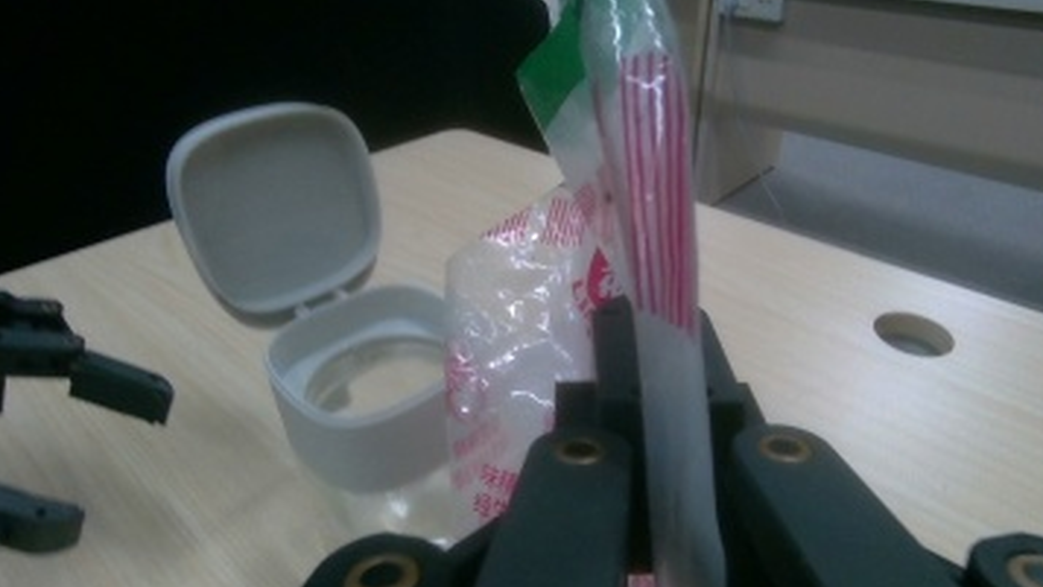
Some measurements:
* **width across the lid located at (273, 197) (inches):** 2.9
